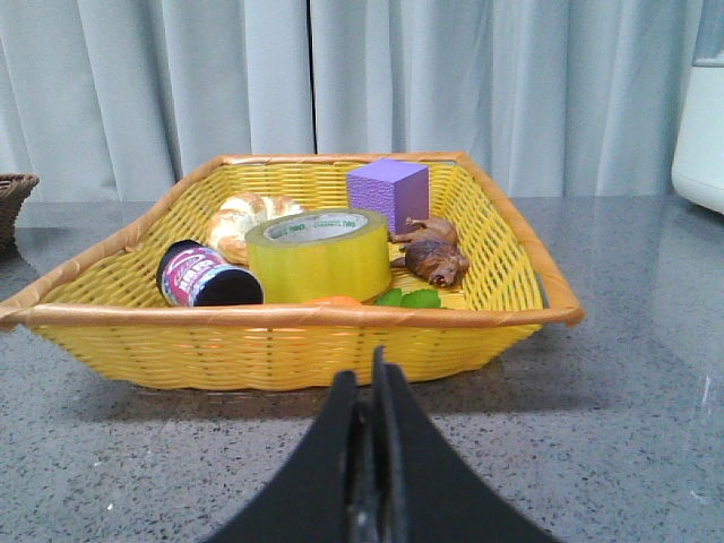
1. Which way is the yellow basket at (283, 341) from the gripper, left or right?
left
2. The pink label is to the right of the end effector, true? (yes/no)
no
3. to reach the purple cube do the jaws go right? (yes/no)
yes
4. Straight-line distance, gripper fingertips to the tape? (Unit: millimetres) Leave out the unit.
270
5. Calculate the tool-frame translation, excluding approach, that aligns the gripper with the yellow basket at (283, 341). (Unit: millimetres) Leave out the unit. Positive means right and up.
-41, -64
